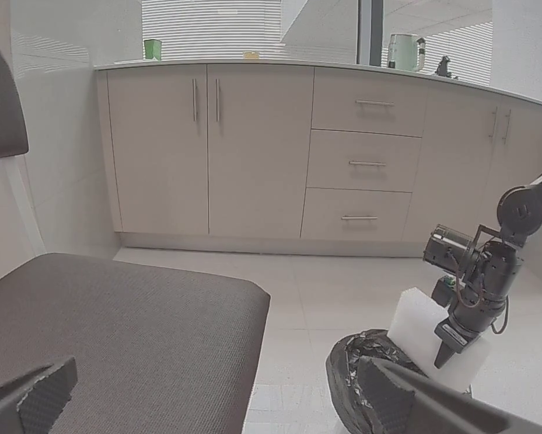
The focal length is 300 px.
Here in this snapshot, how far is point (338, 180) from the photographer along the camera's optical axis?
1.17 metres

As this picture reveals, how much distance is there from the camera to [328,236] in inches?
49.87

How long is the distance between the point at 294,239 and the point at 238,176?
0.35 metres

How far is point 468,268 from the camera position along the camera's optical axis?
364 mm

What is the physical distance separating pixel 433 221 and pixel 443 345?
3.337 feet

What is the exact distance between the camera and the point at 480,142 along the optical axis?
1148 mm

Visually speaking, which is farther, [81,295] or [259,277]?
[259,277]

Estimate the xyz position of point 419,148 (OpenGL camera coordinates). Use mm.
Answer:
(589, 261, -1141)

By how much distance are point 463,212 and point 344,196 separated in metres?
0.58

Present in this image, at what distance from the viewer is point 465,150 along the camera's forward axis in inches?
45.57

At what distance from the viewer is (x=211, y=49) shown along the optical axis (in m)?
1.43

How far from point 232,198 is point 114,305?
0.88 meters

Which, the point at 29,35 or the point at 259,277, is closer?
the point at 29,35

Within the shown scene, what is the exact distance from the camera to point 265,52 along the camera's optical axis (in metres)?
1.46

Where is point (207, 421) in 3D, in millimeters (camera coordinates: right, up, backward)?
(-43, -158, -203)

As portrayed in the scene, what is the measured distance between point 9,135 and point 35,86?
429 millimetres

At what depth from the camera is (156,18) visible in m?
1.34

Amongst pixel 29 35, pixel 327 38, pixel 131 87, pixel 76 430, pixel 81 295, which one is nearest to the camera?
pixel 76 430

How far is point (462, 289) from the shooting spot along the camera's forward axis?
0.38 metres

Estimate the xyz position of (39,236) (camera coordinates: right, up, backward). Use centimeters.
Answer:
(-36.9, -3.4, -39.6)

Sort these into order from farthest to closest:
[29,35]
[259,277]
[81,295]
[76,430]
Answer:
[259,277]
[29,35]
[81,295]
[76,430]

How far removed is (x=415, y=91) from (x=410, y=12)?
0.74 meters

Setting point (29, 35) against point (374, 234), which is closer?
point (29, 35)
